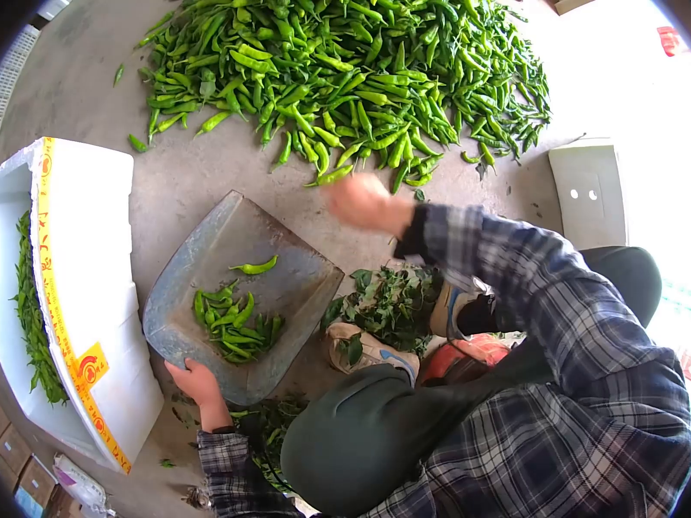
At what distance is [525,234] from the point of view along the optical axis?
0.241 metres

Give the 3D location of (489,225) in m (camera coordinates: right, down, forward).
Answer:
(0.163, -0.039, 0.268)

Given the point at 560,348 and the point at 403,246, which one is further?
the point at 403,246

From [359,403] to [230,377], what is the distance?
1.261 feet

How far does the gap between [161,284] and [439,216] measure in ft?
1.493

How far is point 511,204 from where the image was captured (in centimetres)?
57.7

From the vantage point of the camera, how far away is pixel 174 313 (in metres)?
0.467

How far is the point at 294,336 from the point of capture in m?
0.485

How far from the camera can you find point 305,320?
1.604 ft

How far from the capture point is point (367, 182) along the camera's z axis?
36.9cm

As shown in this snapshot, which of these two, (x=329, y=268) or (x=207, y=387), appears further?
(x=329, y=268)

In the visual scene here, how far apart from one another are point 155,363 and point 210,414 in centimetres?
30.5

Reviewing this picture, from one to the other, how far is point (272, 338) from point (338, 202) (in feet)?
1.025

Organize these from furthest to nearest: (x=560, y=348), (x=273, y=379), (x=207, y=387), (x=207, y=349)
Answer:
(x=207, y=349) → (x=273, y=379) → (x=207, y=387) → (x=560, y=348)

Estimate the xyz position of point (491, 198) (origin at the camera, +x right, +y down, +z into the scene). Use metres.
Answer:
(0.355, -0.149, 0.563)

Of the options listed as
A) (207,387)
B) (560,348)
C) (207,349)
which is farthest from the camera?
(207,349)

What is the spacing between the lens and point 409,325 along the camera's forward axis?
1.830 ft

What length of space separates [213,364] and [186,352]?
0.066m

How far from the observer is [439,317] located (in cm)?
55.5

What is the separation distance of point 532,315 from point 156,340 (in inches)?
22.52

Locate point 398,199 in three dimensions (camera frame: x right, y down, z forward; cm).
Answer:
(6.9, -7.8, 33.9)

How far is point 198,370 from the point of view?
0.362m

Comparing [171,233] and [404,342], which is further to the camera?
[404,342]
